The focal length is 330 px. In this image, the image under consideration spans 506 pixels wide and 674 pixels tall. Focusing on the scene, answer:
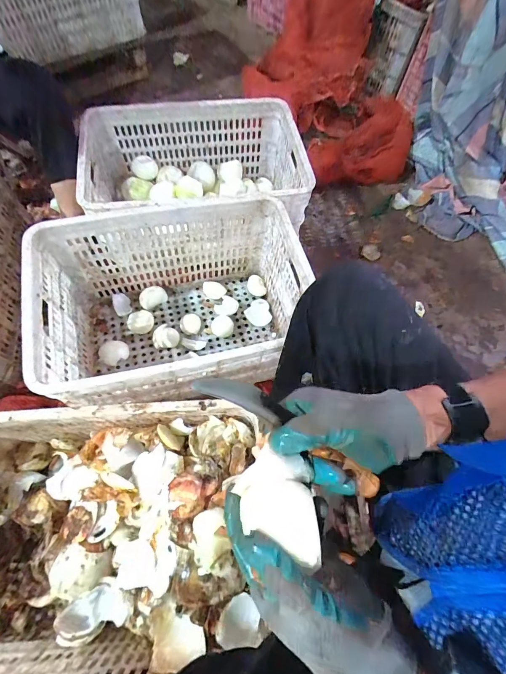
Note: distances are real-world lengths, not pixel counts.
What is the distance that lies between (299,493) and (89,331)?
2.369ft

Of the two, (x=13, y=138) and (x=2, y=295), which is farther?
(x=13, y=138)

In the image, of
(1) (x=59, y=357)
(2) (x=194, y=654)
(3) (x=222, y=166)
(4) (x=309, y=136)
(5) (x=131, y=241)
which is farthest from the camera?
(4) (x=309, y=136)

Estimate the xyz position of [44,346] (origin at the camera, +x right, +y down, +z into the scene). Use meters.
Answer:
(-0.367, 0.016, 0.581)

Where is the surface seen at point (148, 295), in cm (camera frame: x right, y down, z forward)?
(-27.9, -11.2, 88.3)

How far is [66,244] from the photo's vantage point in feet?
2.261

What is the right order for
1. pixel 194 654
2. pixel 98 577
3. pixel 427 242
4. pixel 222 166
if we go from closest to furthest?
pixel 194 654, pixel 98 577, pixel 222 166, pixel 427 242

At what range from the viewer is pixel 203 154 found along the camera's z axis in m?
1.035

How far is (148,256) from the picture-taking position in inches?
31.68

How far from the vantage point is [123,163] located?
3.265ft

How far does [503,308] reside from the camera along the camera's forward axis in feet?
3.264

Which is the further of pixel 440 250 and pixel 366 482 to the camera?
pixel 440 250

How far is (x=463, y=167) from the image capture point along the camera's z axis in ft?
3.847

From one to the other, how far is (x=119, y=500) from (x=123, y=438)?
107 millimetres

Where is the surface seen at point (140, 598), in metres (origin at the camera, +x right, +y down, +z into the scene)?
(-0.177, 0.411, 0.517)

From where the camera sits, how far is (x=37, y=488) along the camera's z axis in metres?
0.597

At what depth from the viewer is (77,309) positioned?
0.810 meters

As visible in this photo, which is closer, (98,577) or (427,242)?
(98,577)

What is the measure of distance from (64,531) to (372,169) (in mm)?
1573

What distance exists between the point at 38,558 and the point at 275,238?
766mm

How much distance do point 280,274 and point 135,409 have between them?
46.5 centimetres

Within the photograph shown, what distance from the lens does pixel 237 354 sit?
0.561 m

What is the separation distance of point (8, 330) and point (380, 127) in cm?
159.5
